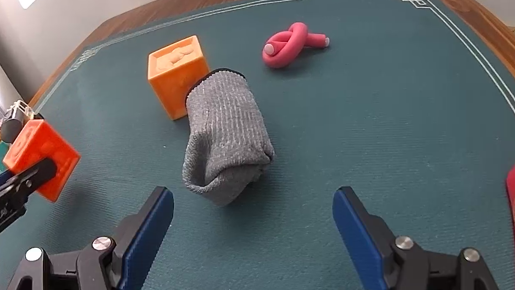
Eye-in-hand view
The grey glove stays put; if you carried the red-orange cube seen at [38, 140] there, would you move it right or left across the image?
right

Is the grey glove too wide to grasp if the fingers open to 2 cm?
yes

